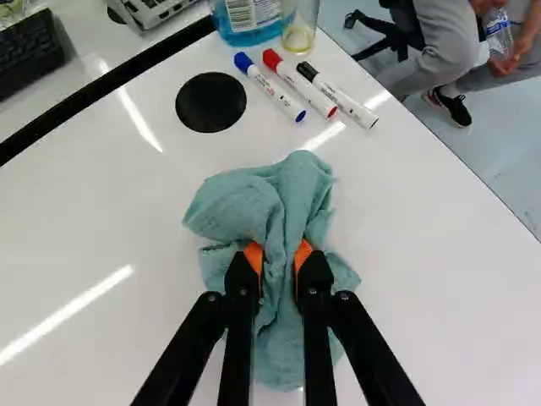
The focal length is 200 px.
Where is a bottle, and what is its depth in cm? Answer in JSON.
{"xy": [247, 23], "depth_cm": 24.2}
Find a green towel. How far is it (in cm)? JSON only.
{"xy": [273, 205], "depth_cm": 13.1}
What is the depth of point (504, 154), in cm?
111.8
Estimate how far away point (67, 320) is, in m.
0.200
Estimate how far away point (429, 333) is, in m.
0.196
